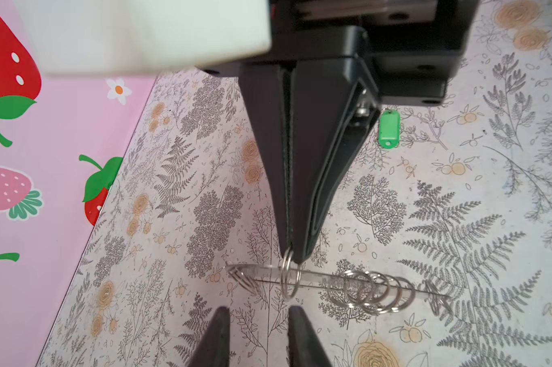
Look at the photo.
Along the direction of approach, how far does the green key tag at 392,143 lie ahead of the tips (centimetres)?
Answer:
around 23.3 centimetres
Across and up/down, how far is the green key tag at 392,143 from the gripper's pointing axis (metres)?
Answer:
right 0.159 metres, down 0.035 metres
